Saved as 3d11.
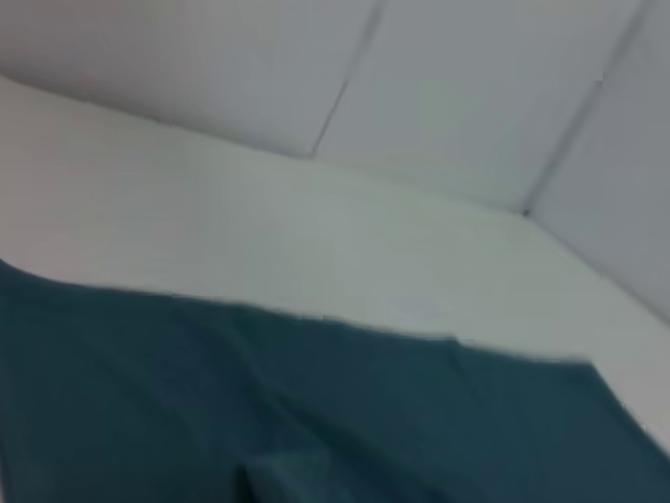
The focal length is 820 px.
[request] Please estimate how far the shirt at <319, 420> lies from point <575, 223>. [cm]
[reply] Around 76.0 centimetres.
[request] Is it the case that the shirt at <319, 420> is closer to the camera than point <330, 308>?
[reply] Yes.
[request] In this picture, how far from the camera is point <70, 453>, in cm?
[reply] Around 39.0 centimetres.
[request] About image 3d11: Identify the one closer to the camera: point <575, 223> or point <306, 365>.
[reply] Point <306, 365>.
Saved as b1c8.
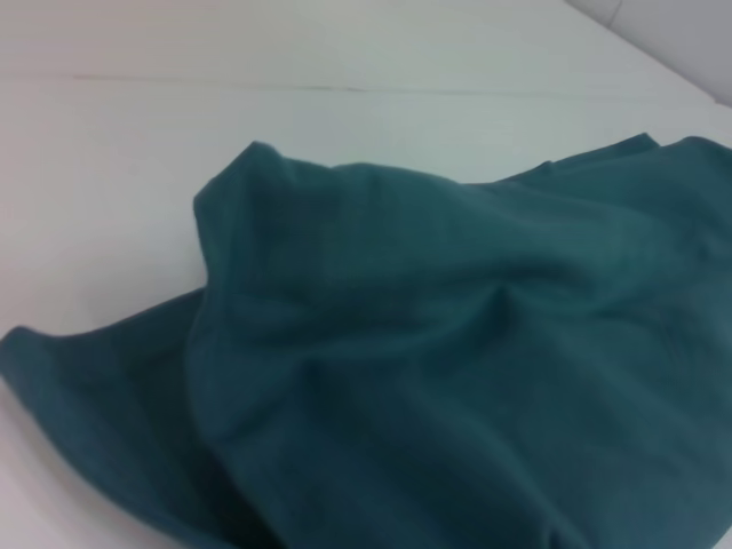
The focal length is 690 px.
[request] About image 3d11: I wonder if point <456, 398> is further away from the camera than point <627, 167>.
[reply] No.
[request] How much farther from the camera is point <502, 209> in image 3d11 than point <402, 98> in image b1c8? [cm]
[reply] 70.5 centimetres.
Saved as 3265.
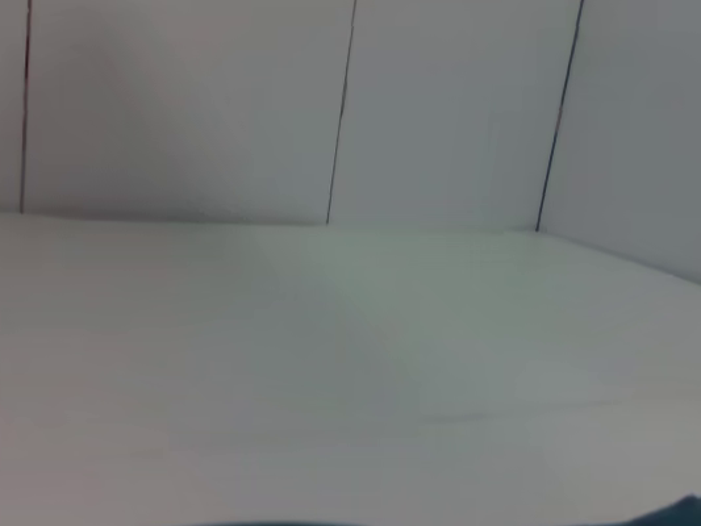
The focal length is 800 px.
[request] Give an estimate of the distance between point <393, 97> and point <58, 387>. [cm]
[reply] Around 74.8 centimetres.
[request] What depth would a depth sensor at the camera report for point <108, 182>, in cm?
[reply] Around 96.8 centimetres.
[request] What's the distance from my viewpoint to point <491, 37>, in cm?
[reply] Around 117.2 centimetres.
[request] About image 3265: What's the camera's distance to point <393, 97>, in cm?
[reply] Around 112.1 centimetres.
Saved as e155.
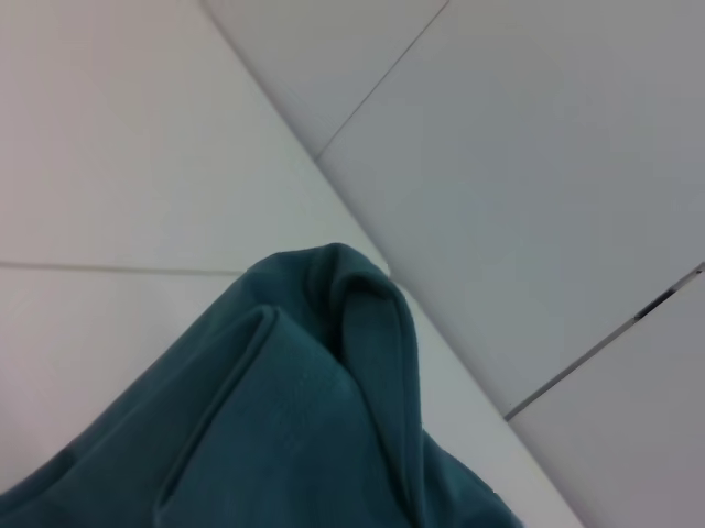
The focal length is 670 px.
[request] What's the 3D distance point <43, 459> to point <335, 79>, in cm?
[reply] Around 62.6 centimetres.
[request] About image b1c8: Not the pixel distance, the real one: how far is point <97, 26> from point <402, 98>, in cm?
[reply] Around 20.5 centimetres.
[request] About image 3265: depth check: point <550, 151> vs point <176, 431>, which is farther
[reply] Point <550, 151>.
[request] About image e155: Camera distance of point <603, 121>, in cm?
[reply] Around 66.0 centimetres.
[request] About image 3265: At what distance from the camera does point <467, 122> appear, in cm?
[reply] Around 119.4 centimetres.
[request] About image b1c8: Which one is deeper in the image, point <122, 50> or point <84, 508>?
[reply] Point <122, 50>.
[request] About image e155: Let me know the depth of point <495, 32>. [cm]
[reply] Around 72.2 centimetres.
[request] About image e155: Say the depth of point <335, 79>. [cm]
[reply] Around 83.4 centimetres.
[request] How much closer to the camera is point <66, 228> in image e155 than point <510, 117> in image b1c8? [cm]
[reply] 11.0 centimetres.
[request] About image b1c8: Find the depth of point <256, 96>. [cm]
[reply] Around 42.6 centimetres.
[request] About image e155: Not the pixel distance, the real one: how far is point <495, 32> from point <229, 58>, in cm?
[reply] Around 36.2 centimetres.
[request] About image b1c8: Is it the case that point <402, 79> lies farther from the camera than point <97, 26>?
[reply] Yes.
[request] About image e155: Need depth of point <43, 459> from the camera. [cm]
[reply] Around 31.4 centimetres.
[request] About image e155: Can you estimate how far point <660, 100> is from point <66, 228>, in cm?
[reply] Around 52.9 centimetres.
